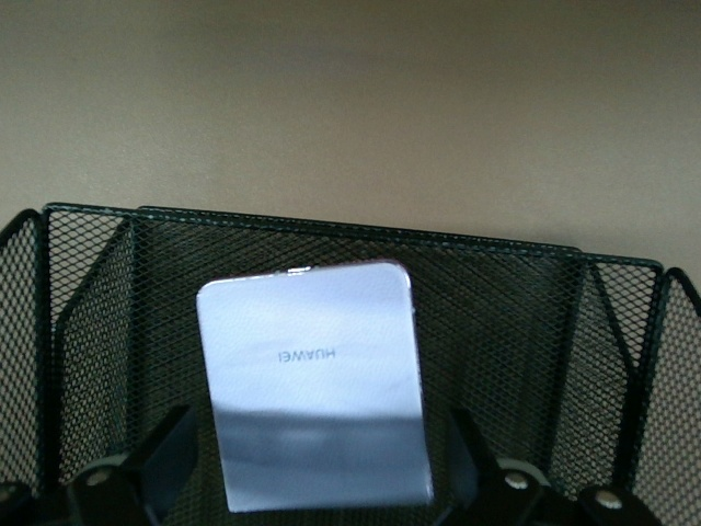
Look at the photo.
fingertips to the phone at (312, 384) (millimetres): 32
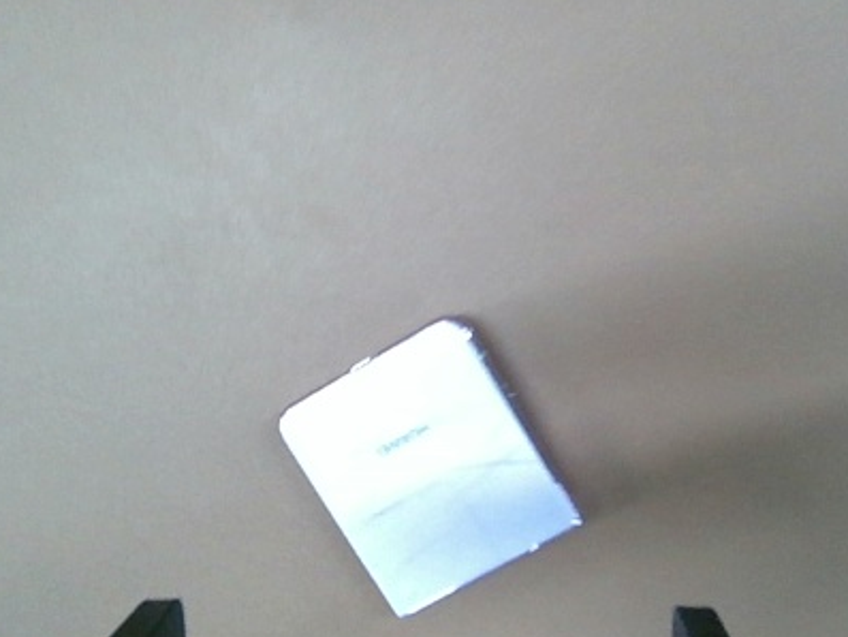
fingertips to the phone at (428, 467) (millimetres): 121
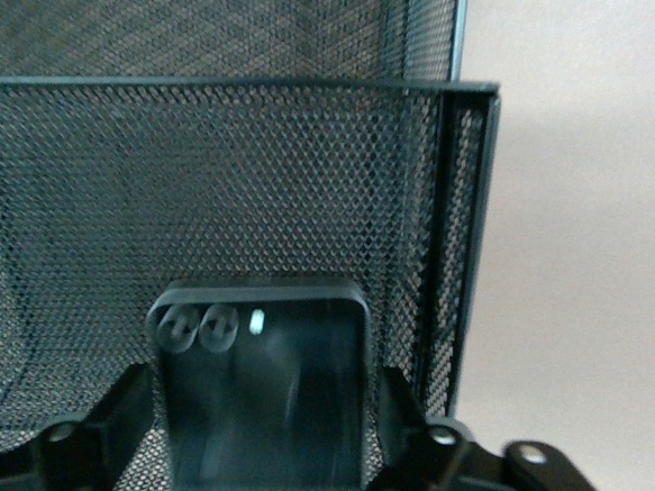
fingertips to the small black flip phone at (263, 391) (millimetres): 23
